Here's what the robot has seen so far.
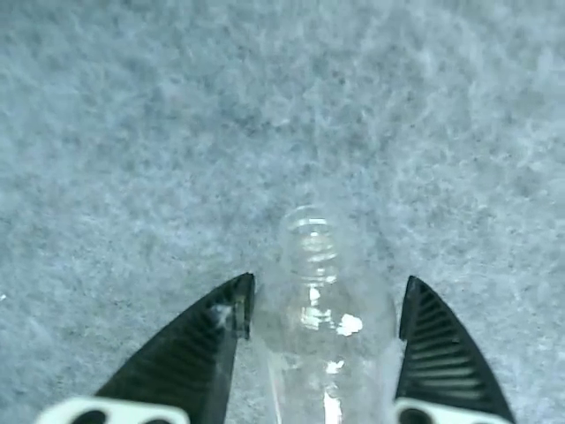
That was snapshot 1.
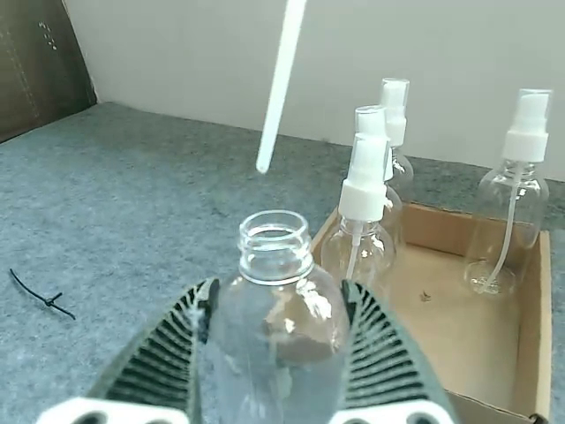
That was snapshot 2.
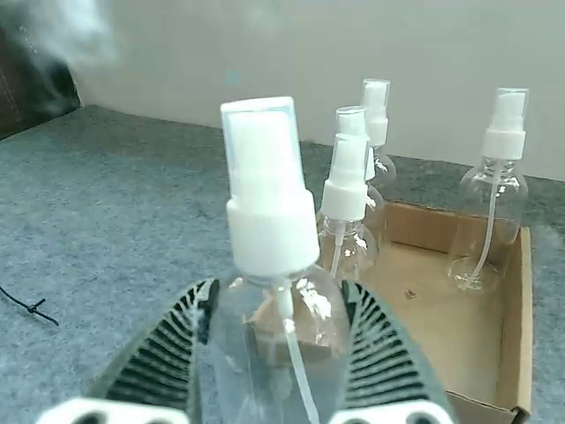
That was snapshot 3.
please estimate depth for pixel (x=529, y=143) 16.2 inches
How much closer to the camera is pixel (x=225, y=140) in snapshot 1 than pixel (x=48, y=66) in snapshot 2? 20.9 inches
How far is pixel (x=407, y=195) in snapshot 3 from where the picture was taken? 16.2 inches
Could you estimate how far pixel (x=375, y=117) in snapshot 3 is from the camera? 10.3 inches
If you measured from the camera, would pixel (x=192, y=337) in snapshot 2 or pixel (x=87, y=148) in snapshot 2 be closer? pixel (x=192, y=337) in snapshot 2
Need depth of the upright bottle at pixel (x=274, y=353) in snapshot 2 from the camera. 4.2 inches
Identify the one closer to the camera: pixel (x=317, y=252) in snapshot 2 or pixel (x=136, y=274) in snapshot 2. pixel (x=317, y=252) in snapshot 2
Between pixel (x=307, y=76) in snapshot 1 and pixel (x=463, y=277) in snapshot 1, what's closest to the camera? pixel (x=307, y=76) in snapshot 1
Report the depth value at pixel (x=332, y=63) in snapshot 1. 4.1 inches
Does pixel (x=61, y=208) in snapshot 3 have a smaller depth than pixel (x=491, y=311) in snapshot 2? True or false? false
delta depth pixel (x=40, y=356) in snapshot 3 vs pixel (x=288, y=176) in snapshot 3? 7.3 inches
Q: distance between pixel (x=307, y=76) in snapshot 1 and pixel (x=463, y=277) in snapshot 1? 3.2 inches
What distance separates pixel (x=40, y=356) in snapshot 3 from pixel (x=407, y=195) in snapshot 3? 13.6 inches
